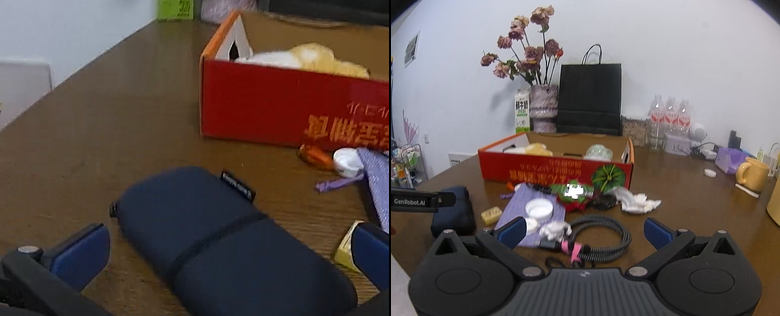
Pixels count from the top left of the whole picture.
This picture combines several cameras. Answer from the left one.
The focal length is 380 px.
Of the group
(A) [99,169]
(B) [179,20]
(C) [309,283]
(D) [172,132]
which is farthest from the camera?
(B) [179,20]

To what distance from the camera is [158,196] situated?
21.4 cm

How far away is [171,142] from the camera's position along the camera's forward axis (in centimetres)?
32.2

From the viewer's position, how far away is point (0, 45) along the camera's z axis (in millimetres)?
970

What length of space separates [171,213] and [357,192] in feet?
0.469

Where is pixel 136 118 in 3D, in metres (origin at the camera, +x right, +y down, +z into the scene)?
(-0.055, -0.037, 0.358)

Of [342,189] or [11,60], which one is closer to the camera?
[342,189]

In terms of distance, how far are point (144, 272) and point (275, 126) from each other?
162mm

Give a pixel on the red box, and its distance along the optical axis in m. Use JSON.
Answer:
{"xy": [366, 118], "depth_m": 0.278}

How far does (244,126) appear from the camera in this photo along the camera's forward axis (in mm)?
308

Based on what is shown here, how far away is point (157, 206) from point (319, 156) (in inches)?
5.55

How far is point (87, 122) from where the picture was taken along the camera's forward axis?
35.2 centimetres

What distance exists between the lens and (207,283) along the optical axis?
17.0cm

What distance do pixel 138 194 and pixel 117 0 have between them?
0.735m

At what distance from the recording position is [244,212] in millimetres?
202

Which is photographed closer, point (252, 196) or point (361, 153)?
point (252, 196)

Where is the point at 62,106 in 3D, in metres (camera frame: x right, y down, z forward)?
(-0.139, -0.052, 0.380)

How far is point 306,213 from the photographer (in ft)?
0.802
